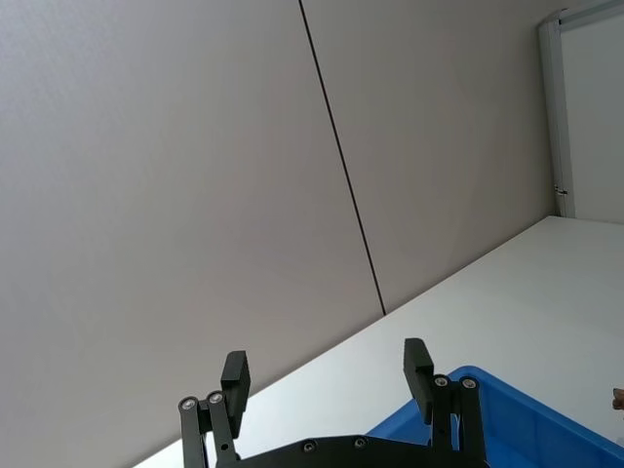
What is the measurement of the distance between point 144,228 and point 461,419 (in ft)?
1.25

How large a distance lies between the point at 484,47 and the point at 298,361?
56.8 centimetres

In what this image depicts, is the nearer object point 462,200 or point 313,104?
point 313,104

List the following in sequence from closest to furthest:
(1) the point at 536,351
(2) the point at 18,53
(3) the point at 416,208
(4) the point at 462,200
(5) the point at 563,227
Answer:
(2) the point at 18,53, (1) the point at 536,351, (3) the point at 416,208, (4) the point at 462,200, (5) the point at 563,227

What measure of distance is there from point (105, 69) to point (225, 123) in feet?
0.43

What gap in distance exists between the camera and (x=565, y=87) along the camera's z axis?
0.63 meters

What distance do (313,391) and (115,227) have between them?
0.31m

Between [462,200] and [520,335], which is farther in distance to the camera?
[462,200]

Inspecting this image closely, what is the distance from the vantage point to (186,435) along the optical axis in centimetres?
14.7

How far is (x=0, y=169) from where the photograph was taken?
1.189ft

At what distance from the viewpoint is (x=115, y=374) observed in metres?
0.43

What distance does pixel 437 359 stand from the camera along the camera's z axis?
48.2 centimetres

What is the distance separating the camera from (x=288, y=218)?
508 millimetres

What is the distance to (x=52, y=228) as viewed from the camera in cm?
38.7

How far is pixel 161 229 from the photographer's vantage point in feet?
1.43

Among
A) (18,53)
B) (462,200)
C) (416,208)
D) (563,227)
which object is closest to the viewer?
(18,53)

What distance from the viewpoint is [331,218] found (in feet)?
1.77

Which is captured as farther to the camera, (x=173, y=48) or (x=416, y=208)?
(x=416, y=208)

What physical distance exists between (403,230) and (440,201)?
0.280 ft

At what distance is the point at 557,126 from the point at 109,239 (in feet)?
2.37

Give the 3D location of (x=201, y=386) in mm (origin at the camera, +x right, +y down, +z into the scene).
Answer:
(-142, 200, 484)

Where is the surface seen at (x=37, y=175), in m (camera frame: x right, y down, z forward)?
(-0.273, -0.053, 0.376)

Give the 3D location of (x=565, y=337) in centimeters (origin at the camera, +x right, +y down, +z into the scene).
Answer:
(29.9, 13.0, 45.0)
